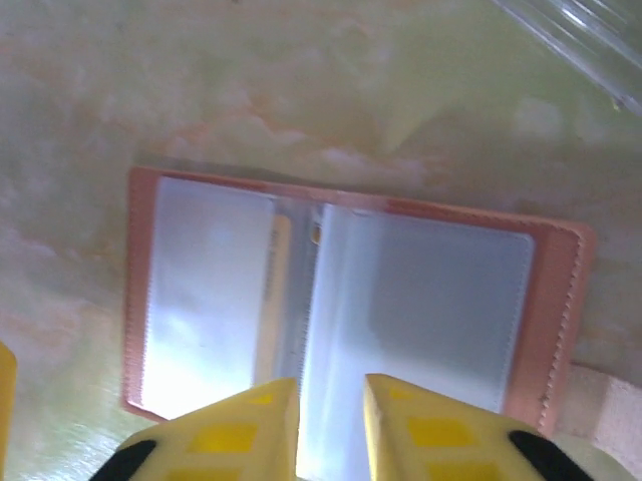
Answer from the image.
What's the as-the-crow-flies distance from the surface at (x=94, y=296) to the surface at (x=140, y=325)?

1.1 inches

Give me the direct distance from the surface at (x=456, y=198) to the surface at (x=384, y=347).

2.1 inches

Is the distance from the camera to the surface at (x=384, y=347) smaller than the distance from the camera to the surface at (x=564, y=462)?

no

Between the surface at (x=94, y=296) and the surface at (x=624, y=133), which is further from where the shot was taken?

the surface at (x=94, y=296)

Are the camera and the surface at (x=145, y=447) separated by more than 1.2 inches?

yes

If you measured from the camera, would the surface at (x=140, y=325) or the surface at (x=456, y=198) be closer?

the surface at (x=456, y=198)

